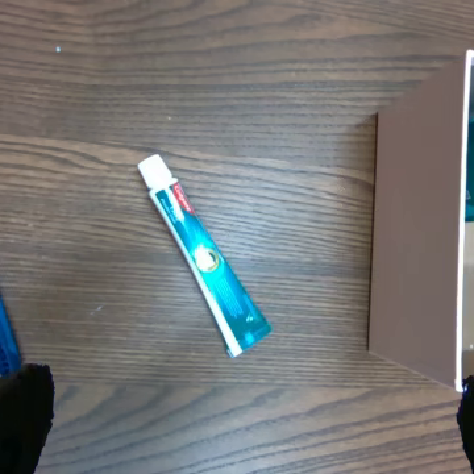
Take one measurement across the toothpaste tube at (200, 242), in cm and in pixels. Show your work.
Real size ≈ 14.3 cm
Edges: (157, 156), (252, 345)
Size in the image = √((252 − 157)² + (345 − 156)²) = 212 px
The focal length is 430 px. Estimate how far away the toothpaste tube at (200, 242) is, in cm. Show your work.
Distance from the camera = focal length × real size / size in the image = 430 × 14.3 / 212 = 29.0 cm
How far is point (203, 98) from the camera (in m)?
0.305
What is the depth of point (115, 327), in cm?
28.4
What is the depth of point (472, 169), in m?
0.279
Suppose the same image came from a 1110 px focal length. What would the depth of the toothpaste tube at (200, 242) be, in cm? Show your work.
Distance from the camera = focal length × real size / size in the image = 1110 × 14.3 / 212 = 74.9 cm
